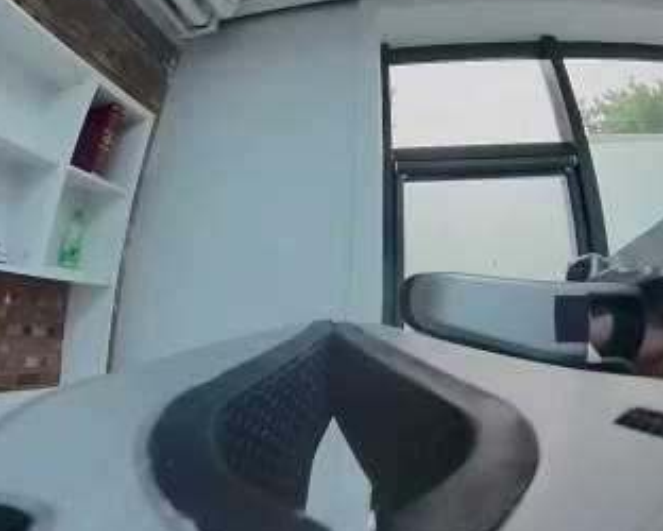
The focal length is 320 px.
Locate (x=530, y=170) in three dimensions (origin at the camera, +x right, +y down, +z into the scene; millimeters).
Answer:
(932, -392, 1311)

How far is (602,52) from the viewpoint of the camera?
1211 mm

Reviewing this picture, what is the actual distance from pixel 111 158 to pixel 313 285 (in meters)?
0.930

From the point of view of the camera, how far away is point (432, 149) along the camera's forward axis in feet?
4.577

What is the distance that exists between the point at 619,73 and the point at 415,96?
1.231m

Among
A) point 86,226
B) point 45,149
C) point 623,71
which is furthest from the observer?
point 623,71

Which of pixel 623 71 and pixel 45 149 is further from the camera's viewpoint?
pixel 623 71

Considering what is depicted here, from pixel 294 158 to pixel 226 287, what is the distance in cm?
59.3

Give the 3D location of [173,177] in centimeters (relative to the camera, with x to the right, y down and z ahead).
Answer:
(-75.6, -38.6, 139.0)

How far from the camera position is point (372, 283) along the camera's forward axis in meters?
1.144

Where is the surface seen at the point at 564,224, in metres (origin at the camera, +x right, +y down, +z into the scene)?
(1.055, -0.130, 1.282)

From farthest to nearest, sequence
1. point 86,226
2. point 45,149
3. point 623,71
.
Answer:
point 623,71 → point 86,226 → point 45,149

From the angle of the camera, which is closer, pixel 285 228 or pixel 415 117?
pixel 285 228

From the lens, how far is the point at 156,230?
1.384 m

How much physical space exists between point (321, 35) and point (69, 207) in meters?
1.363

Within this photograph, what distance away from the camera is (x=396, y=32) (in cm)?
136.6

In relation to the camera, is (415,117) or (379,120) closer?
(379,120)

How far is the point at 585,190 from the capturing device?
119.2cm

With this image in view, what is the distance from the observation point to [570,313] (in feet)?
0.374

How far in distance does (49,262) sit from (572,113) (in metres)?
2.307

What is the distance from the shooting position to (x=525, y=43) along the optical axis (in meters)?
1.325

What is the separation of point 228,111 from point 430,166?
1.000 m

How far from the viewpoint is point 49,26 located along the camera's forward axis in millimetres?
738
